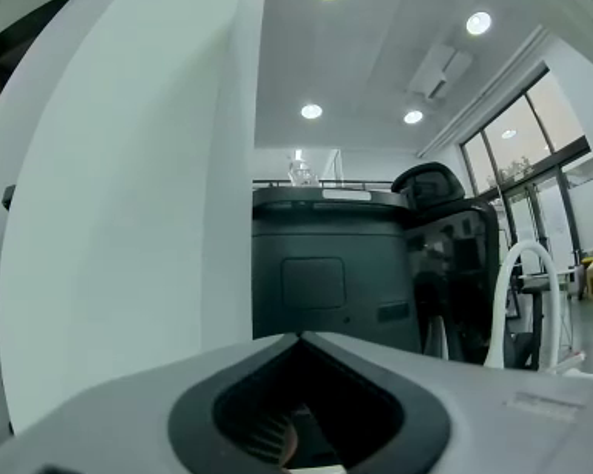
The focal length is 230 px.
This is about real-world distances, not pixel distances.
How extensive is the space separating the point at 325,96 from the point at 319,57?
985mm

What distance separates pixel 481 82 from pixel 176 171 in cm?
670.4

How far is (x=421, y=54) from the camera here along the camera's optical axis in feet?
12.050

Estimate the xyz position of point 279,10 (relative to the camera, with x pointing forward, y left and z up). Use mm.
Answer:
(2975, 266, 3913)

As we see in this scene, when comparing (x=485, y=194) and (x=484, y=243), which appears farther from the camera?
(x=485, y=194)

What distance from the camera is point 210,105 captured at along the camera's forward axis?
16.0 centimetres

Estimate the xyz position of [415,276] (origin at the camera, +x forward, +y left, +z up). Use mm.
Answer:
(840, -455, -154)

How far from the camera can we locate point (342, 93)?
15.530 ft

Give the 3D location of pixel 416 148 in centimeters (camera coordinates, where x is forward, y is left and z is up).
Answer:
(634.8, -366.8, 265.2)

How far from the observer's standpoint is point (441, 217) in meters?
0.722

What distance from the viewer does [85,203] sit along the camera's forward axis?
0.133 meters

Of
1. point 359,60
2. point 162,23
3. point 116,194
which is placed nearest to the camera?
point 116,194

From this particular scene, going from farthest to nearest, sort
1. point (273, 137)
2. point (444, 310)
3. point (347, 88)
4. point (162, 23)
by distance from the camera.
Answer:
point (273, 137) > point (347, 88) > point (444, 310) > point (162, 23)

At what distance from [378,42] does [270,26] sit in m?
2.094

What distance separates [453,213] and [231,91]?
0.761 metres

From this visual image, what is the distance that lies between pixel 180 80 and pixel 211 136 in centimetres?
6.9

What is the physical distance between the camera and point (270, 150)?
6.284 meters

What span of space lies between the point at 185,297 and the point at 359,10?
5052 millimetres

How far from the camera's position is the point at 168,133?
14.9 cm

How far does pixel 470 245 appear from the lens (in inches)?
25.81

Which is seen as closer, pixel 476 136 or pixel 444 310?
pixel 444 310

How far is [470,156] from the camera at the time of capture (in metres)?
5.225

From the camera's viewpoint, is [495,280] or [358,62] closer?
[495,280]
